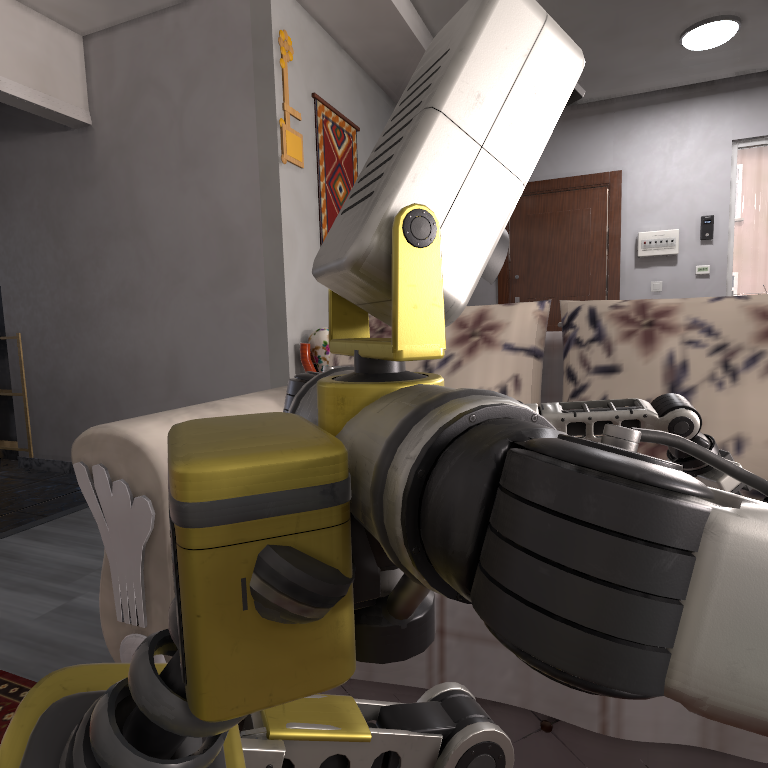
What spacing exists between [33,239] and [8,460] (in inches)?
64.77

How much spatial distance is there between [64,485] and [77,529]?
87.9 centimetres

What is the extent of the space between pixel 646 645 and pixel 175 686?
12.08 inches

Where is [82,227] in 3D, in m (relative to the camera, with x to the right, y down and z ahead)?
(-1.802, -0.935, 3.142)

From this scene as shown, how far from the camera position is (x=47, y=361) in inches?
133.63

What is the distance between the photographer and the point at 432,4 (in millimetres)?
3025

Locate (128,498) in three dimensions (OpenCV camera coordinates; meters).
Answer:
(-0.545, 0.244, 1.123)

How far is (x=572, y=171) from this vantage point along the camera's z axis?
4.561 meters

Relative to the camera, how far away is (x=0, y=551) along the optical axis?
2.206m

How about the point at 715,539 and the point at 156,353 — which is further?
the point at 156,353

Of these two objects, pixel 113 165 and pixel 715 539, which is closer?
pixel 715 539

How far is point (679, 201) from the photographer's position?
168.60 inches

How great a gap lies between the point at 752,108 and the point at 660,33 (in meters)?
1.216

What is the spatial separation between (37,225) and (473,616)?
11.892ft

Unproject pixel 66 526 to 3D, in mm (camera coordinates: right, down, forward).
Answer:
(-1492, 670, 2472)

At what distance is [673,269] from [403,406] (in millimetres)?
4765

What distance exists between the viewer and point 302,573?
1.039ft

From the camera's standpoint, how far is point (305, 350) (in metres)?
2.704

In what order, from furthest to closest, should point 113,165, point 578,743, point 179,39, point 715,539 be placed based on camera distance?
1. point 113,165
2. point 179,39
3. point 578,743
4. point 715,539

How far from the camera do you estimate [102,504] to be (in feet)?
3.792

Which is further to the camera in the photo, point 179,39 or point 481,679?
point 179,39

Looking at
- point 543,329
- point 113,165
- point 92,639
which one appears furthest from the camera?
point 113,165

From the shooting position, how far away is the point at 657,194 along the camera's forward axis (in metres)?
4.336
